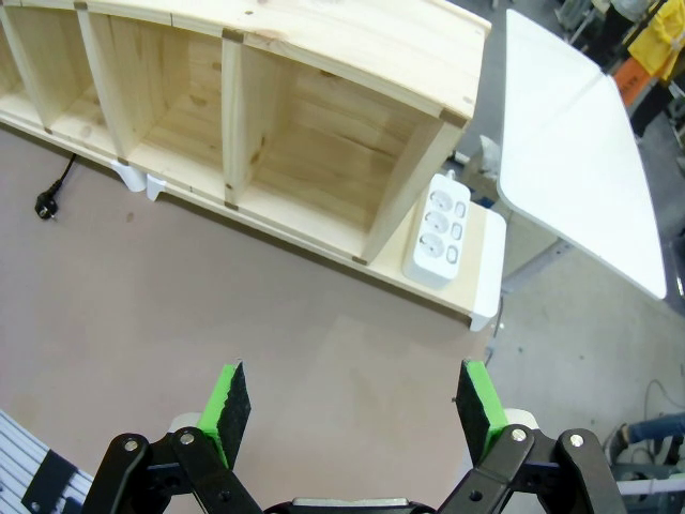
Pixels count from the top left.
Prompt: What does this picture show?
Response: A two-fingered gripper with green and black tips reaches over a table toward a wooden shelf unit with a white power strip at its end.

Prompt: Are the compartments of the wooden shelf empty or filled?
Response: The wooden compartments in view are empty.

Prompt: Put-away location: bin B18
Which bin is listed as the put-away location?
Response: Bin B18

Prompt: Distance of point (14, 312) from the lens? No need to be exact.
Response: 42 cm

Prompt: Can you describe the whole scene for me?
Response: A light wooden unit with open compartments stands on a brownish-pink surface, with a white power strip at one end and a black plug lying nearby. The open jaws of a gripper are at the bottom of the view. A white table, a grey floor and some bright yellow and orange items appear in the background.

Prompt: How far into the scene is the plug at (46, 207), counting from the camera? No need to be exact.
Response: 48 cm

Prompt: Depth-wise, how much farther is point (650, 99) than point (349, 103)? No need to be exact.
Response: 208 cm

Prompt: Compare the depth of point (284, 40) and point (368, 189); which is closer to the camera?
Response: point (284, 40)

